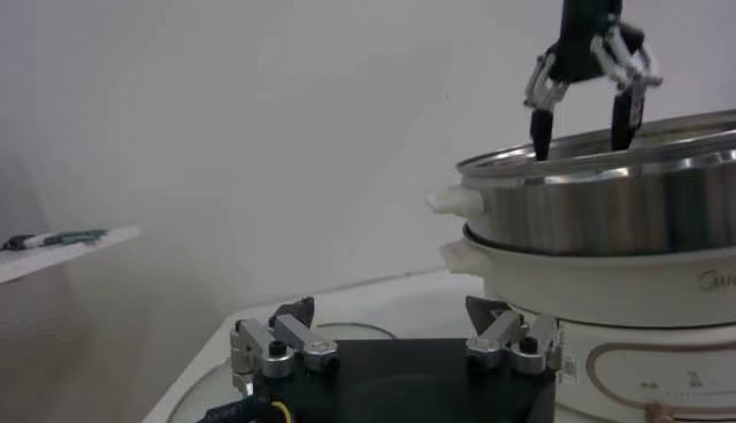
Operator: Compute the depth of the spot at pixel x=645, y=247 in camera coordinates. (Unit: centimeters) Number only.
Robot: 25.1
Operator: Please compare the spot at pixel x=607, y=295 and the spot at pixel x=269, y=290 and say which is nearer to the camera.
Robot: spot at pixel x=607, y=295
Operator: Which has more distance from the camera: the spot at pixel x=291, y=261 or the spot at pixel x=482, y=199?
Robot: spot at pixel x=291, y=261
